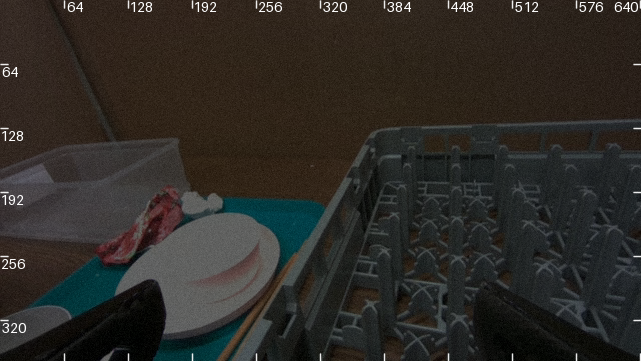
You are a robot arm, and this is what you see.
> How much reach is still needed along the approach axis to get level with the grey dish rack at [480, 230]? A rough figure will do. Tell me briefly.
0.22 meters in the pointing direction.
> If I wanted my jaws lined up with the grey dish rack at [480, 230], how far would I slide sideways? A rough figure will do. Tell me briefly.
It's 0.17 meters to the right.
